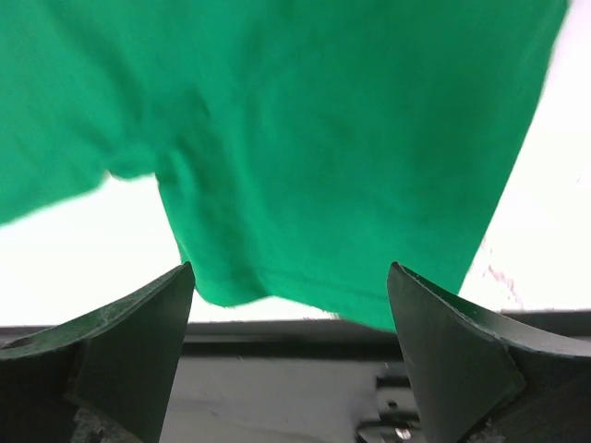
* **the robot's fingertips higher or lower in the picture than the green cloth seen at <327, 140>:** lower
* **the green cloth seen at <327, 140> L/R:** right
